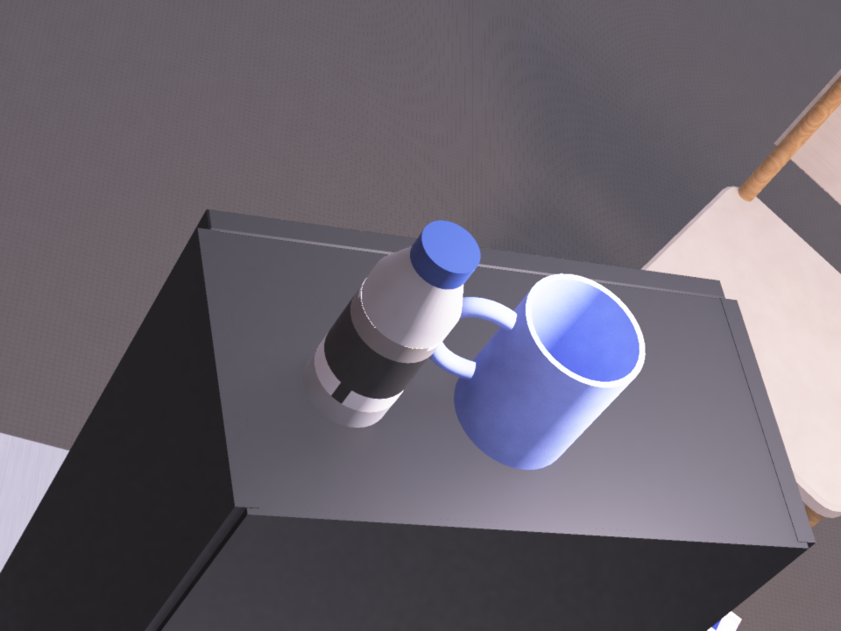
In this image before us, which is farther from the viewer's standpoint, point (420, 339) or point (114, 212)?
point (114, 212)

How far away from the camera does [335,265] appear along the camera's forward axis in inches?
38.14

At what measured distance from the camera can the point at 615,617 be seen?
3.397 ft

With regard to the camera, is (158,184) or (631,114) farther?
(631,114)

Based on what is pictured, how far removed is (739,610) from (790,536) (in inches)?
79.22

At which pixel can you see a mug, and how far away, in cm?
[528,384], 89.7 cm

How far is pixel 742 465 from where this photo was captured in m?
1.016

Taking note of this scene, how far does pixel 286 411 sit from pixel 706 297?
1.003 ft

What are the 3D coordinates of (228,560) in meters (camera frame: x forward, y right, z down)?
(0.891, -0.094, 0.120)

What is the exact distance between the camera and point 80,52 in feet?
9.932

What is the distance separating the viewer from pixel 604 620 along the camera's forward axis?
1.037 meters

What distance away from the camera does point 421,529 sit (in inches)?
35.42

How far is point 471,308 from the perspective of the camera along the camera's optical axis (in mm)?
898

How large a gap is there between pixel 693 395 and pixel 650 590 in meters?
0.112

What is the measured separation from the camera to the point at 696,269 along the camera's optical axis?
105.13 inches

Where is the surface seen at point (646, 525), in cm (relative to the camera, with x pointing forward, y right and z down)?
(96.0, 11.9, 11.0)

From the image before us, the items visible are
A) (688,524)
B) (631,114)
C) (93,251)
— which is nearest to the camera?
(688,524)

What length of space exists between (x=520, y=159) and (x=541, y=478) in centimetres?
244.1
